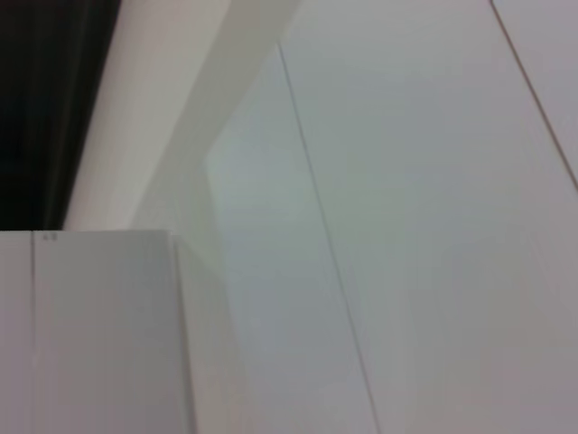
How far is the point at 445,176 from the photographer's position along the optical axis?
24.15 inches

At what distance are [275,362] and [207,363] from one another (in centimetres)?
34.4

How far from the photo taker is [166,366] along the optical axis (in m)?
1.350

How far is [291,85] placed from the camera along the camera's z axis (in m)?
0.921

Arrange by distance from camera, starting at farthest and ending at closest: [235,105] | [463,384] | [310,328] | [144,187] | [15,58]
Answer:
[15,58], [144,187], [235,105], [310,328], [463,384]

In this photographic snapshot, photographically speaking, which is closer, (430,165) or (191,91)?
(430,165)

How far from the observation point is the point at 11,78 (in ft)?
11.658

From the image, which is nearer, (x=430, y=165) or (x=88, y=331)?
(x=430, y=165)

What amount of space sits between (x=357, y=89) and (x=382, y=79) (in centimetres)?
5.3

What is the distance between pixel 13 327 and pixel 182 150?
1.917 feet

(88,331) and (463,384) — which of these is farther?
(88,331)

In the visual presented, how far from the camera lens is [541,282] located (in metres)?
0.511

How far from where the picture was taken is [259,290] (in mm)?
1003

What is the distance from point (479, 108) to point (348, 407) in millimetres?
429

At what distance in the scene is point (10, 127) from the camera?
13.338ft

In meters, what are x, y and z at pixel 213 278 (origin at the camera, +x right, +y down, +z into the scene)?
(-0.181, 0.131, 1.210)

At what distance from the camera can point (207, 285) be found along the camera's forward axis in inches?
48.94

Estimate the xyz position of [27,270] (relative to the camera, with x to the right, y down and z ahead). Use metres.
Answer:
(-0.643, 0.125, 1.327)

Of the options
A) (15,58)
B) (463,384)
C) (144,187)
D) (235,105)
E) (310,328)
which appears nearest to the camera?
(463,384)

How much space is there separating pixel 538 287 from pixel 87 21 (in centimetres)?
249.6

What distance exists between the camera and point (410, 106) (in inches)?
26.16

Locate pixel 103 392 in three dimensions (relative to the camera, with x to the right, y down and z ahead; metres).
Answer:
(-0.442, 0.401, 1.271)

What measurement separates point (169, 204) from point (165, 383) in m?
0.482
